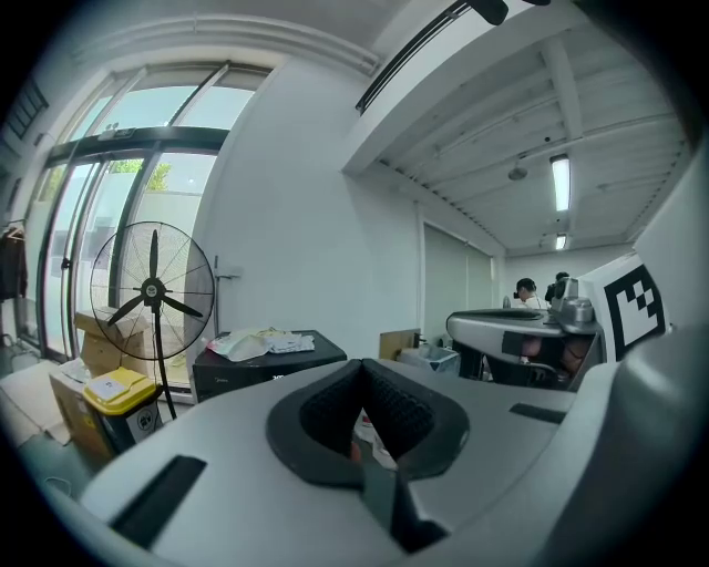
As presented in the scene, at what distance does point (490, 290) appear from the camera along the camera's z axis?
399.0 cm

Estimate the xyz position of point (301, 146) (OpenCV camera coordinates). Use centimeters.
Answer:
(-53.2, -129.6, 132.2)

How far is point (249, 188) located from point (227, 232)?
39.5cm

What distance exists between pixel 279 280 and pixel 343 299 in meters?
0.581

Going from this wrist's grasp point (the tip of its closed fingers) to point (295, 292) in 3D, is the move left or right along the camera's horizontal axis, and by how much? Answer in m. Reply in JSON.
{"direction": "left", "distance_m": 0.500}

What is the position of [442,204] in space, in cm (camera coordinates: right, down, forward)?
(135.2, -120.9, 235.0)

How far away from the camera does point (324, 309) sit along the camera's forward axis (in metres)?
1.405

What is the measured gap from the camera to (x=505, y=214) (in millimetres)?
2415

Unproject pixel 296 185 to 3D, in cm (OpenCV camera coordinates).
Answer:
(-53.0, -83.3, 130.4)

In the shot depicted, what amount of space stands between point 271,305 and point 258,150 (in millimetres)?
1352

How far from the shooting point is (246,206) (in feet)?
3.609

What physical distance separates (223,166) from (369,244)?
1.497 m

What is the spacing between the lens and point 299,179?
1.319m

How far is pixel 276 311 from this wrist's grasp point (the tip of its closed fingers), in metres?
1.277

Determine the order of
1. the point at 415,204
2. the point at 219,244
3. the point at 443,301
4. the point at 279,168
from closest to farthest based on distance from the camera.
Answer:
1. the point at 219,244
2. the point at 279,168
3. the point at 415,204
4. the point at 443,301

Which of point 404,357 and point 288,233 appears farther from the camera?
point 404,357

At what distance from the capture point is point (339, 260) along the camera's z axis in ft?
4.921

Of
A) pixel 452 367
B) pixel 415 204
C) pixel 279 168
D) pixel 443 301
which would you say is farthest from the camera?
pixel 443 301

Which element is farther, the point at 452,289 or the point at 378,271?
the point at 452,289

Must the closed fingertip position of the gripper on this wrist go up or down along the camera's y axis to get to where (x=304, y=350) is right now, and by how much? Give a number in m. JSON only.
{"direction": "down", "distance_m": 0.249}

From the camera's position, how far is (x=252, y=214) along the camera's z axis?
112.4cm

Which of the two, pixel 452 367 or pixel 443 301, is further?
pixel 443 301

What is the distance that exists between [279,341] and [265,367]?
20.3 cm

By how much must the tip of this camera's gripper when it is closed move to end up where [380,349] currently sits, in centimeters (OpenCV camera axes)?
(24.1, 67.5, 157.4)

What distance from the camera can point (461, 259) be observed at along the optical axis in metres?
3.034

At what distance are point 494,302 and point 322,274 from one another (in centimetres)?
507.8

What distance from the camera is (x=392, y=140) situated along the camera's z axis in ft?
3.711
